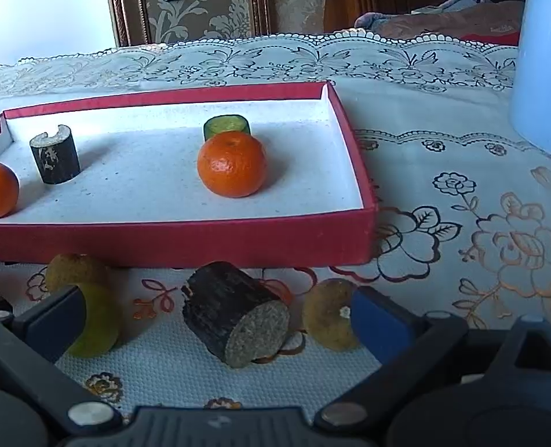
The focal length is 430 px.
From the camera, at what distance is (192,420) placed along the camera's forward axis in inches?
2.23

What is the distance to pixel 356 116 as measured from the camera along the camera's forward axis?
1.189ft

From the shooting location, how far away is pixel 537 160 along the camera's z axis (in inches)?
11.30

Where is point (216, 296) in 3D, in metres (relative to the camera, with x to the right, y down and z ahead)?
(-0.022, 0.028, 0.162)

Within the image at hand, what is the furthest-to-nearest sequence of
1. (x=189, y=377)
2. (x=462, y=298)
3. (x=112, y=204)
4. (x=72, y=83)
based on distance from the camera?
1. (x=72, y=83)
2. (x=112, y=204)
3. (x=462, y=298)
4. (x=189, y=377)

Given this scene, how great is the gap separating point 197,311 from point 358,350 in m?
0.068

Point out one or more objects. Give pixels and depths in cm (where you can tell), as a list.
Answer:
- brown fruit [327, 322]: 16.4 cm
- red tray [127, 244]: 20.2 cm
- lace tablecloth [521, 259]

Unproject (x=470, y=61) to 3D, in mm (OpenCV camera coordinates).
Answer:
(267, -207, 506)

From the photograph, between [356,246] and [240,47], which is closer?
[356,246]

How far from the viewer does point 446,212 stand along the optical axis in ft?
0.800

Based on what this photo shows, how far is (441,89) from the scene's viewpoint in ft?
1.367

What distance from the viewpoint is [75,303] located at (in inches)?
4.44

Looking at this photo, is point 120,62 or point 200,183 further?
point 120,62

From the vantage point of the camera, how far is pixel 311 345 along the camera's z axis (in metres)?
0.178

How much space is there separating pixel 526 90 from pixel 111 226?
0.339 m

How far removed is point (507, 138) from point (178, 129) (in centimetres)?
28.3

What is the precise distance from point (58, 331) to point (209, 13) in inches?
39.35

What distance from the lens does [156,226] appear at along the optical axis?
0.634ft
